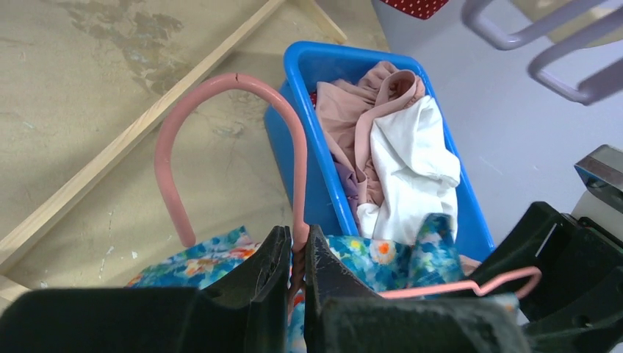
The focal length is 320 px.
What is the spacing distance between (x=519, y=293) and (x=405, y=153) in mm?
201

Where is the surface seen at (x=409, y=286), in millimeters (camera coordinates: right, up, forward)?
(86, -98, 290)

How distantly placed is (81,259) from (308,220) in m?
0.240

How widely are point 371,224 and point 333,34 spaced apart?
0.427 meters

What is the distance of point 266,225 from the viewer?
1.374 ft

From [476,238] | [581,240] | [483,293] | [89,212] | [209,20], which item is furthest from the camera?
[476,238]

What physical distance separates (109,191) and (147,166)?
0.046 metres

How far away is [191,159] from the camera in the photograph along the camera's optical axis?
384 mm

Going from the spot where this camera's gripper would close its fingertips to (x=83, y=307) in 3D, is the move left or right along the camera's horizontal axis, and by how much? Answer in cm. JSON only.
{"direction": "left", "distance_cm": 1.7}

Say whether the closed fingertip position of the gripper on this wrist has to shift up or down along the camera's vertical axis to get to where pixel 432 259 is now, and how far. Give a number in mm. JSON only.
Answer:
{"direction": "down", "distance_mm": 49}

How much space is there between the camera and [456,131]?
71.4cm

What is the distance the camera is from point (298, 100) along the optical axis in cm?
35.3

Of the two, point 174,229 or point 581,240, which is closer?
point 581,240

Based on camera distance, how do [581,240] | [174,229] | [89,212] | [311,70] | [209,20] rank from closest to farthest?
[581,240] → [89,212] → [174,229] → [311,70] → [209,20]

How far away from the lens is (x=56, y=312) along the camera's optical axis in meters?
0.032

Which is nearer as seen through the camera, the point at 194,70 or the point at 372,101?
the point at 194,70

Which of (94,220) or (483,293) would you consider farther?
(94,220)

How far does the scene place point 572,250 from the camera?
0.756 ft

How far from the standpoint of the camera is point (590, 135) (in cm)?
54.4

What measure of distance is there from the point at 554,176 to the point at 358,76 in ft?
1.424

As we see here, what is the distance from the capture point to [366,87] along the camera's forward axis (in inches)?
17.76

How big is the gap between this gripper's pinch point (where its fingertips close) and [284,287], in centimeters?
5.6

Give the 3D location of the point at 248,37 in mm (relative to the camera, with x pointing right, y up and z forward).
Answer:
(-107, 226, 498)

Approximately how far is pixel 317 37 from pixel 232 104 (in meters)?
0.259

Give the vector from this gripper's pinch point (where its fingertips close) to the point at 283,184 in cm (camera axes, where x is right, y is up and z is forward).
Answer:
(-3.9, 1.7, 30.6)

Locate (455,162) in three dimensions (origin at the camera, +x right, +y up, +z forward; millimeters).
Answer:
(198, 24, 448)

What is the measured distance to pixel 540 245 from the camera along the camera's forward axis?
244 mm
